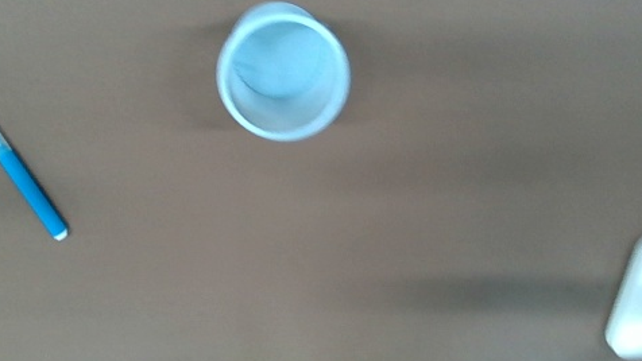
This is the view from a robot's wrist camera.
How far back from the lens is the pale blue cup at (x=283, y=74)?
The camera is 456mm from the pale blue cup at (x=283, y=74).
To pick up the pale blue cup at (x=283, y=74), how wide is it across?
94mm wide.
